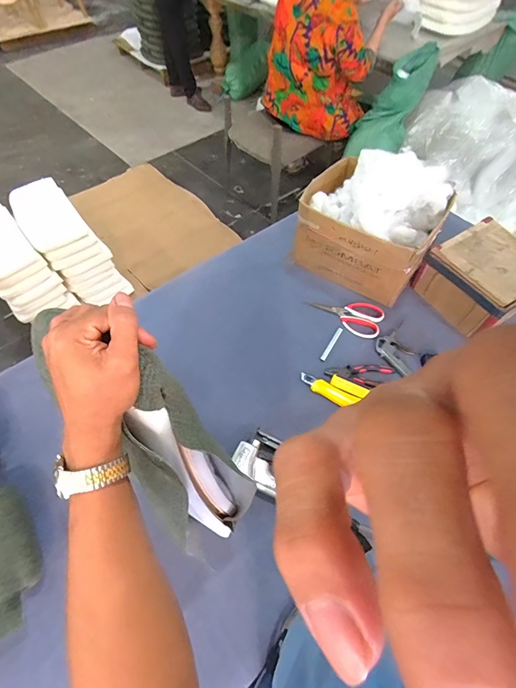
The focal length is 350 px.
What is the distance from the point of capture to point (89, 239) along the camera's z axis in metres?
1.479

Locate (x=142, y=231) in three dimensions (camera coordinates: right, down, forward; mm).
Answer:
(-674, -657, 2056)

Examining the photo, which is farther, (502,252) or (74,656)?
(502,252)

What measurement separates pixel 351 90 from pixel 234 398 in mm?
1907

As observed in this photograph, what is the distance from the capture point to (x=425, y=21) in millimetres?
1870

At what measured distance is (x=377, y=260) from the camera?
2.587 feet

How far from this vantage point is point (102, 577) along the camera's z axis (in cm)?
24.8

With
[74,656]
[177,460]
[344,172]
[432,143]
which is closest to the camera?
[74,656]

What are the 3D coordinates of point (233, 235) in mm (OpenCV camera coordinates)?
(-140, -621, 2017)

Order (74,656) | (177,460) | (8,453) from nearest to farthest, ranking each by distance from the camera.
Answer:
(74,656)
(177,460)
(8,453)

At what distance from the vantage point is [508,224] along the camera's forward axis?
5.568 feet

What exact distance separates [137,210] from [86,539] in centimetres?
218.8

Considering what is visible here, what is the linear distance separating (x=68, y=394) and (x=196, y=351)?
587mm

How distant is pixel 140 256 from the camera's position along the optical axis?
1.988 meters

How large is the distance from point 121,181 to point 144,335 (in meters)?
2.296

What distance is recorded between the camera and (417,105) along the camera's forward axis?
1.867 metres

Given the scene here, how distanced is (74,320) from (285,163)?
6.618 ft

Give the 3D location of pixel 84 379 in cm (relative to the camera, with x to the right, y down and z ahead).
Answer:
(-12.9, 2.7, 26.3)

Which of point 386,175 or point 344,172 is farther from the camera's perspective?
point 344,172

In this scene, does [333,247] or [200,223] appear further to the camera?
[200,223]

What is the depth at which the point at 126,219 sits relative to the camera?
2.093 metres

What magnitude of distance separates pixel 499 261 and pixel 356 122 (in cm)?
152.8

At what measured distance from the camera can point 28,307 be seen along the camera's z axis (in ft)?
4.800
